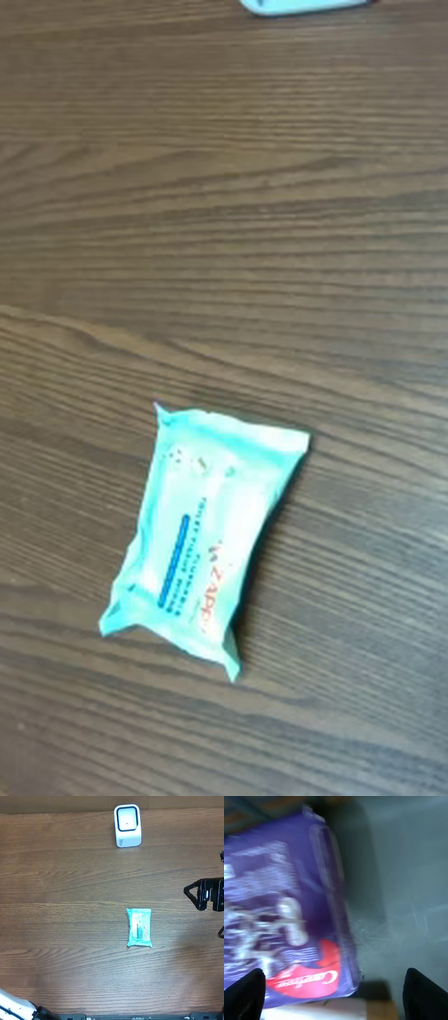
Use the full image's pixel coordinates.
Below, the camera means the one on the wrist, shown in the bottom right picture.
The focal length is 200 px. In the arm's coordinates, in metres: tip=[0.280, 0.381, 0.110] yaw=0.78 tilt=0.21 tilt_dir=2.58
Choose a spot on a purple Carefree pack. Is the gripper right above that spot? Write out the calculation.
Purple Carefree pack: at (255, 908)
Going straight down, the gripper lands at: (330, 950)
Error right in the image ≈ -0.046 m
Error up in the image ≈ 0.026 m
Image right, in the arm's axes = (cos(yaw), sin(yaw)) = (cos(0.78), sin(0.78)) = (0.711, 0.703)
Image up, in the arm's axes = (-sin(yaw), cos(yaw)) = (-0.703, 0.711)
Move = error right · image right + error up · image up = -0.046 · (0.711, 0.703) + 0.026 · (-0.703, 0.711) = (-0.051, -0.014) m
Target = tip + move = (0.280, 0.381) + (-0.051, -0.014) = (0.229, 0.367) m
Length of the move = √((-0.051)² + (-0.014)²) = 0.053 m
Lined up (within 0.02 m)? 0.053 ≥ 0.02, so no
